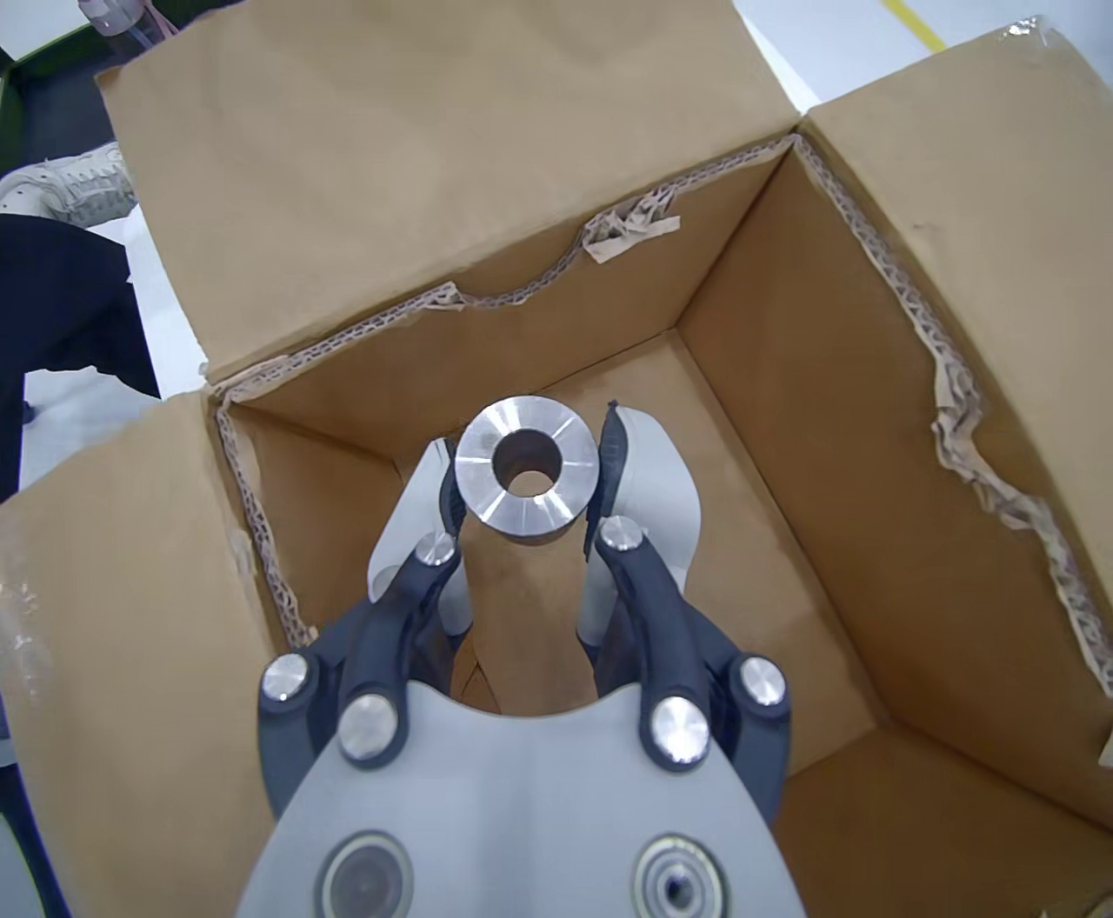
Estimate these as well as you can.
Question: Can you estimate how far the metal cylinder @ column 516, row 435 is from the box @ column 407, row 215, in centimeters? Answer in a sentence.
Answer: They're about 8.4 cm apart.

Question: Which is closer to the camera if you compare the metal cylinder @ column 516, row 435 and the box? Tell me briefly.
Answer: The metal cylinder.

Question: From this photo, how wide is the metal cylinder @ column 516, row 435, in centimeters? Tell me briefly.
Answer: Around 3.8 cm, I'd say.

